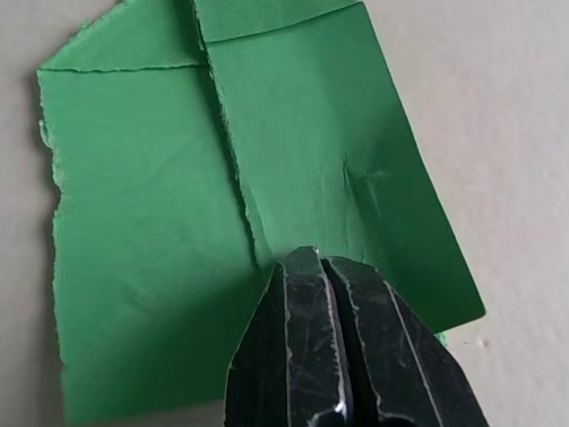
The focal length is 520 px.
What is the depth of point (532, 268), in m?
0.11
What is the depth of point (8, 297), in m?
0.09
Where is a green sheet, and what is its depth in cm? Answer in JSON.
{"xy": [227, 131], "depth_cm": 11.5}
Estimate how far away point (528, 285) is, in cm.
10.5
